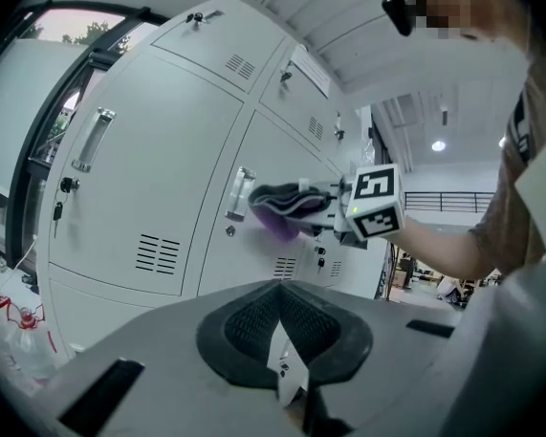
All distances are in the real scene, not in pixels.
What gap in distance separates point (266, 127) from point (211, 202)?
21.7 cm

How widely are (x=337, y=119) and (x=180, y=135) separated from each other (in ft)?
1.925

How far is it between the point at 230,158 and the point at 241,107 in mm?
125

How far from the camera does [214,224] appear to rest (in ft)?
0.853

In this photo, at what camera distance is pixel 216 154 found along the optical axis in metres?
0.249

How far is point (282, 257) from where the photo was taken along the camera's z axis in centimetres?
36.6

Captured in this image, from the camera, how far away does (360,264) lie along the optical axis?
0.685 m

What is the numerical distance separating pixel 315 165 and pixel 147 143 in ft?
1.370

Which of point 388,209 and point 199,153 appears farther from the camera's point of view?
point 199,153

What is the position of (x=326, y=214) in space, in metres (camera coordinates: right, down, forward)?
(0.084, -0.006, 0.219)

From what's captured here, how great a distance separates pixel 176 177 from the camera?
21.3 cm

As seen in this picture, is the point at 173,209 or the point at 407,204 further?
the point at 407,204

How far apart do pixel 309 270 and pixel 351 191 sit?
1.033 ft

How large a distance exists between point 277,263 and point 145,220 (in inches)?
11.65

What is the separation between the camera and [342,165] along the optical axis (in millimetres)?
528

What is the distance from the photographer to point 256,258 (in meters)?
0.320

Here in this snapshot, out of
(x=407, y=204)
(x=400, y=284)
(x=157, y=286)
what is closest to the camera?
(x=157, y=286)

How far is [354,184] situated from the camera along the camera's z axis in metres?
0.186

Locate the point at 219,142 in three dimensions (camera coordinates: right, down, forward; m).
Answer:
(-0.104, -0.148, 0.249)

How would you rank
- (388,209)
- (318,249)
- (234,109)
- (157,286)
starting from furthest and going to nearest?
1. (318,249)
2. (234,109)
3. (157,286)
4. (388,209)

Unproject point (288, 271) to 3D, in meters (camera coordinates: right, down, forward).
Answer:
(0.042, 0.145, 0.382)

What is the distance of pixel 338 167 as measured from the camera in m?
0.508
